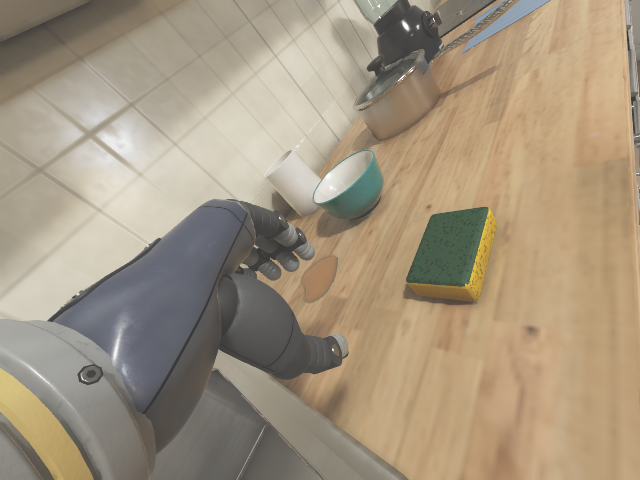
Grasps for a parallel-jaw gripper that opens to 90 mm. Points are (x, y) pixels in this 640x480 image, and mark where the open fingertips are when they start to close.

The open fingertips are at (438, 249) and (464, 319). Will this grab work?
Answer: No

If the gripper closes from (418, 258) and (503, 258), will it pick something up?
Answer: Yes

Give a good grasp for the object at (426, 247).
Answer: [[407, 288], [502, 269]]

